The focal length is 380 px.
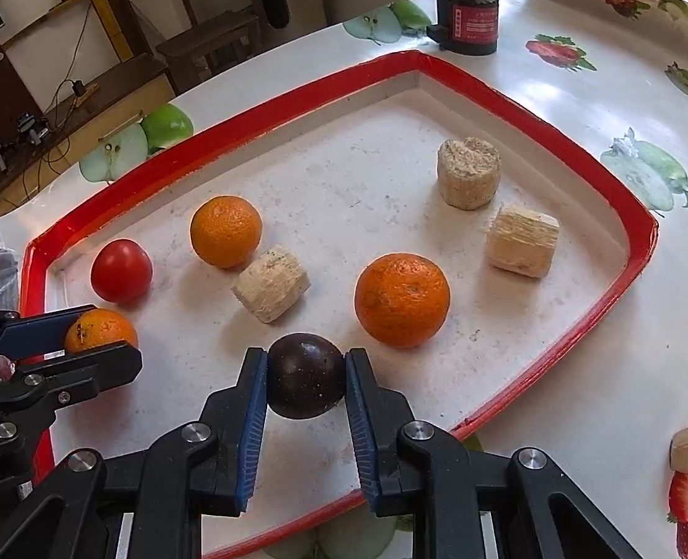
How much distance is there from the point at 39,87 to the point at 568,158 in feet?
7.01

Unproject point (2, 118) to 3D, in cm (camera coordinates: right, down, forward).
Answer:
(-164.5, -78.1, 117.0)

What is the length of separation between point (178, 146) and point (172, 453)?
188 mm

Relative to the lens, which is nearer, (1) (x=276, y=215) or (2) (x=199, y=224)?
(2) (x=199, y=224)

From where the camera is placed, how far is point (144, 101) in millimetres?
1375

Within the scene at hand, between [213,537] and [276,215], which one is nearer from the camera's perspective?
[213,537]

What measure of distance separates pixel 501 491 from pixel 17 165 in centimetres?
183.8

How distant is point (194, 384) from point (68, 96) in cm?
205.6

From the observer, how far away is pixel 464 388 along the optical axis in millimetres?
142

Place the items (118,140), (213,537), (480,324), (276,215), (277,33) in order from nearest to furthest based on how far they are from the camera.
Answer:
1. (213,537)
2. (480,324)
3. (276,215)
4. (118,140)
5. (277,33)

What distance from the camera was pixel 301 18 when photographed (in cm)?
158.4

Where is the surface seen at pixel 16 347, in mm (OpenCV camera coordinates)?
(-144, 33, 122)

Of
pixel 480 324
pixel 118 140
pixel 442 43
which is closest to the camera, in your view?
pixel 480 324

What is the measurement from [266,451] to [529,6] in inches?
21.17

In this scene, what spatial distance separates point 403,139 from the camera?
0.22 metres

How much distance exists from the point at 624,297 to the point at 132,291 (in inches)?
9.64

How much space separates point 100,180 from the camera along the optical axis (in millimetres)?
231

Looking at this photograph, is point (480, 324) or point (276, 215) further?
point (276, 215)

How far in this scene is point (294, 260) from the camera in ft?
0.51

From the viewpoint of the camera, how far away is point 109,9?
120.6 cm

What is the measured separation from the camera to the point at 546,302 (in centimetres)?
15.6

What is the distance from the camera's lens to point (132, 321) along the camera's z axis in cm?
17.3

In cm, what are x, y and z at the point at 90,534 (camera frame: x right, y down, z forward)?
(-4.5, 4.8, 4.7)
